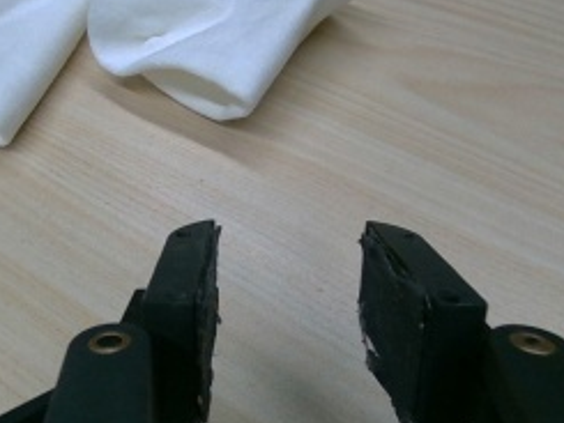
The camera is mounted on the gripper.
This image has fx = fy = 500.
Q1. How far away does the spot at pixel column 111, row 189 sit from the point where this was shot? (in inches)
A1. About 6.5 in from the camera.

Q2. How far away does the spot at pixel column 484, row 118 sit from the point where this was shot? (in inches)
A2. About 7.3 in from the camera.

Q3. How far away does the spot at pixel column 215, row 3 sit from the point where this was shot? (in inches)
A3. About 7.5 in from the camera.

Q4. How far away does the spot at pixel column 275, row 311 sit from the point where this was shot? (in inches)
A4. About 5.6 in from the camera.

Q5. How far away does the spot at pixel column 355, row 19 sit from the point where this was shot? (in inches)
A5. About 8.6 in from the camera.

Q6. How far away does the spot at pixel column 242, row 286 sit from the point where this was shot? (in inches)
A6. About 5.8 in from the camera.

